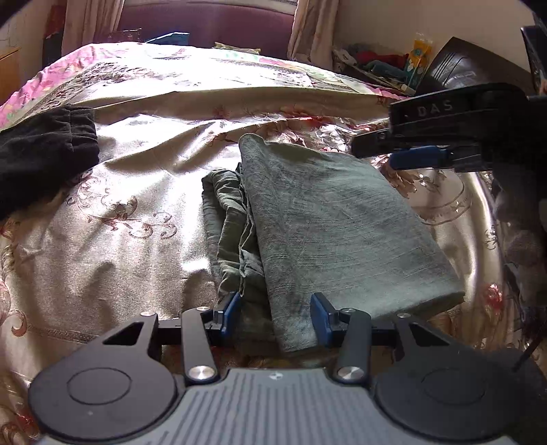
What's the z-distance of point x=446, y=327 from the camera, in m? approx. 0.208 metres
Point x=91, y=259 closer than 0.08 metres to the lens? no
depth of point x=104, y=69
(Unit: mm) approx. 475 millimetres
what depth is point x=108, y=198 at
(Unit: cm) approx. 20.5 centimetres
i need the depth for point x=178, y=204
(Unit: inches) approx. 9.2 inches
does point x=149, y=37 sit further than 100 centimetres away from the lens yes
